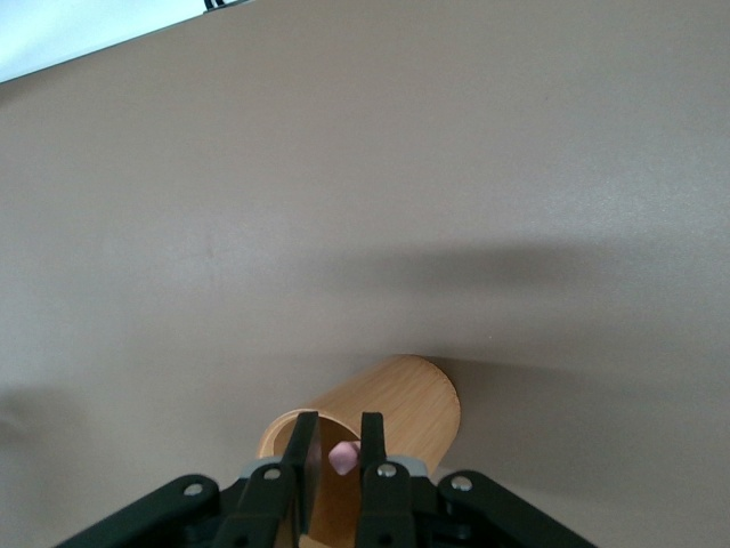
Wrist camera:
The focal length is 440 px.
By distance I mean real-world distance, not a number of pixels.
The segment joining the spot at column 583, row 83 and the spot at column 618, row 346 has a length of 17 centimetres.
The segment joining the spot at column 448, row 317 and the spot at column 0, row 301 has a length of 58 centimetres.
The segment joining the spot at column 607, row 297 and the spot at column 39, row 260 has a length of 59 centimetres.
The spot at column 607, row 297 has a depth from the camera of 28 centimetres.
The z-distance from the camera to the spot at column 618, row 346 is 27 centimetres.
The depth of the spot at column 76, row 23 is 47 centimetres.
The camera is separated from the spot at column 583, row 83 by 27 centimetres.
